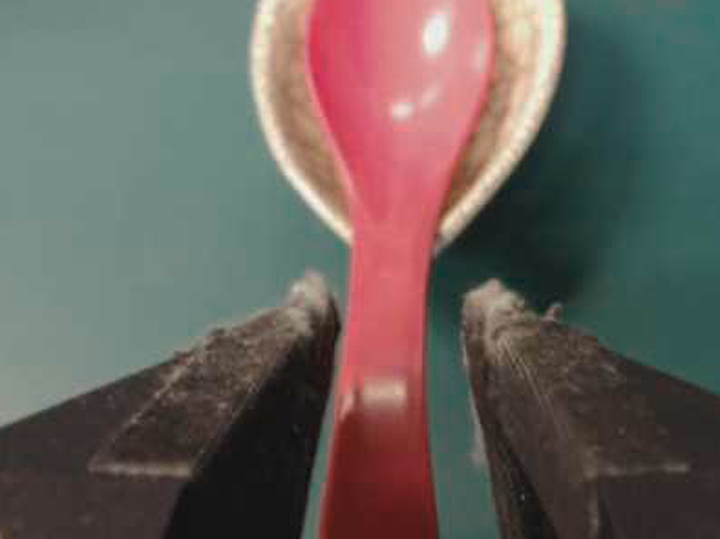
### What's the distance to the spoon seen at (390, 159) from the camera position? Use cm. Tell me briefly.
That's 22.5cm.

### What distance separates the surface at (371, 148) from the camera? Use cm. Tell me briefly.
I'd estimate 22.9cm.

### Report the point-to-point distance between the spoon seen at (390, 159) and the surface at (371, 148). Use cm. Tell me briefly.
Straight line: 0.5cm.

### Distance from camera: which is greater, the surface at (154, 262) or the surface at (59, 73)? Tell me briefly.
That would be the surface at (59, 73).

### Say the depth of the surface at (563, 220). Use cm. Tell me briefly.
It's 24.5cm away.

### what depth is the surface at (121, 117) at
Use cm. Tell me briefly.
28.5cm, roughly.

